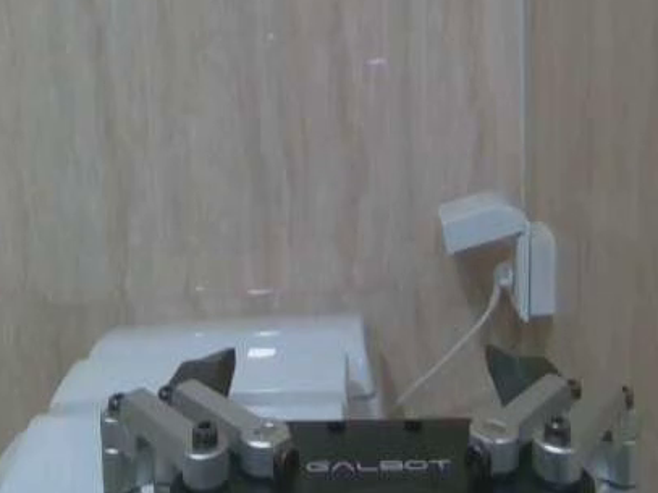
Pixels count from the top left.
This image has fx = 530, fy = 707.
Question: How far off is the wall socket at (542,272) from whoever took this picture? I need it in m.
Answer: 0.727 m.

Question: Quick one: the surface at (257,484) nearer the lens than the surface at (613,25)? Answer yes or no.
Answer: Yes.

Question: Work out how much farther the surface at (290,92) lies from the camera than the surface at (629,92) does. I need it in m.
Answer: 0.350 m.

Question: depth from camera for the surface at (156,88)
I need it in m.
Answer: 0.877 m.

